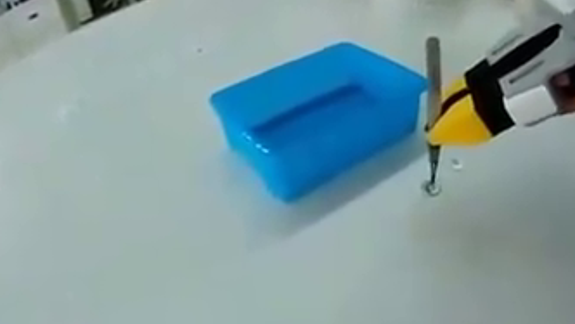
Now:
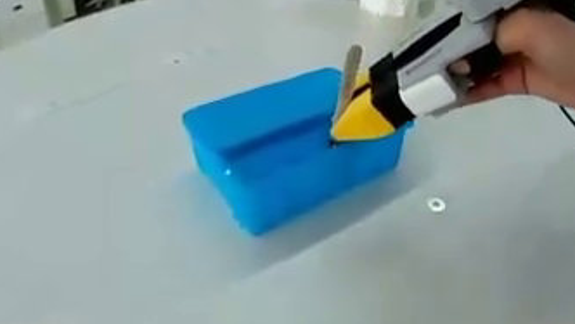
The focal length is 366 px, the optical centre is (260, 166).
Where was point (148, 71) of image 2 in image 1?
[172, 62]
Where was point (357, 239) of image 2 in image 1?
[383, 199]
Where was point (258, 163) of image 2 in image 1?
[287, 136]
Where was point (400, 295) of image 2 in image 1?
[426, 248]
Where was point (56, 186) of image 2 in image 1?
[95, 176]
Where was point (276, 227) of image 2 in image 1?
[306, 194]
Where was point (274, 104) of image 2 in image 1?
[296, 81]
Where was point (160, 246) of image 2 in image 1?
[199, 220]
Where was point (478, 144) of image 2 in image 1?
hidden
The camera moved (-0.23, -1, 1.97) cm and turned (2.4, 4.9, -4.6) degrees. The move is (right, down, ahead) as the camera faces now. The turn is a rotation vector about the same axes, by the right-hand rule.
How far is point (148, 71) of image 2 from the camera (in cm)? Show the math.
In image 1: (172, 62)
Lens distortion: too large to triangulate
Estimated depth ≈ 52.1 cm
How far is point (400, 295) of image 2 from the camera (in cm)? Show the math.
In image 1: (426, 248)
Lens distortion: too large to triangulate
Estimated depth ≈ 22.2 cm
